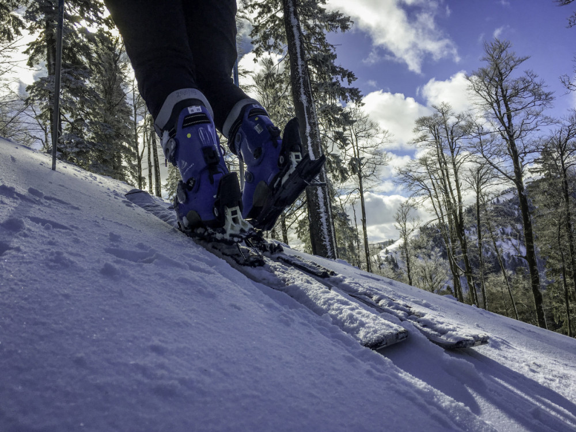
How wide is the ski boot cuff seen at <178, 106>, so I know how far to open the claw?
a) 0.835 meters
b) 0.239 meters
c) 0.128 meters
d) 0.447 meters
c
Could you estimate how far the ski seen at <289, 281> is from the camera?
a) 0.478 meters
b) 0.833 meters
b
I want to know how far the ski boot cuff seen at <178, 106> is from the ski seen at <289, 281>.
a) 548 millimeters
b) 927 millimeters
a
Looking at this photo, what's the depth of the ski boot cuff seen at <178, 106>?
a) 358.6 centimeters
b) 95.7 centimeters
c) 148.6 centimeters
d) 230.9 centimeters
b
